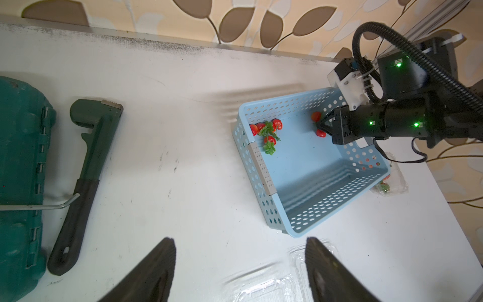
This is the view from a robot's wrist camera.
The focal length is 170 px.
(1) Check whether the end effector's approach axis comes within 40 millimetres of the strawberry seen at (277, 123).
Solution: no
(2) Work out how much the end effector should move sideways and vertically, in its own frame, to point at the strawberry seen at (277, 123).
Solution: Aligning the claw with the strawberry seen at (277, 123) in the tool frame takes 81 millimetres to the right and 30 millimetres down.
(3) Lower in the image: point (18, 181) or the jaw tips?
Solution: In the image, the jaw tips appear lower than point (18, 181).
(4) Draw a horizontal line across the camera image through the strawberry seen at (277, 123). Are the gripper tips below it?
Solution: Yes.
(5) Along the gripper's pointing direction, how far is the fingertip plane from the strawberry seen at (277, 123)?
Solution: Along the tool axis, the strawberry seen at (277, 123) sits beyond the tool tip by 293 millimetres.
